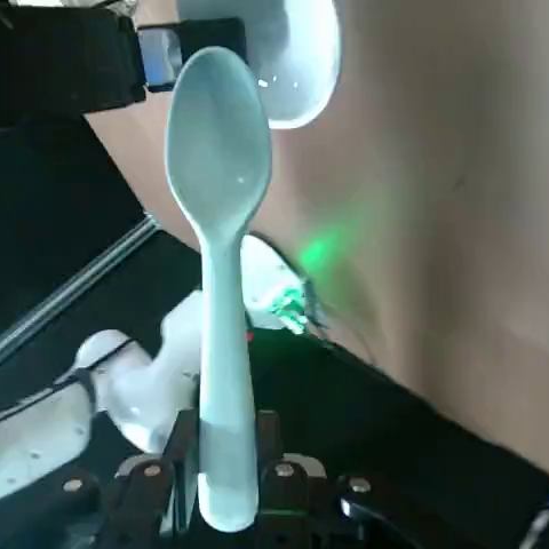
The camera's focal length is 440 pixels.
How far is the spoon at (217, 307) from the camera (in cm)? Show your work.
Physical size: about 14.4 cm
Endpoints: (217, 47), (217, 528)
Size in pixels = 528 - 47 = 481 px
Distance = focal length * physical size / size in pixels = 440 * 14.4 / 481 = 13.2 cm
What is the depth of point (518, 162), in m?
0.34
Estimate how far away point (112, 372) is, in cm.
74.0
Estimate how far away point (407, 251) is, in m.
0.52
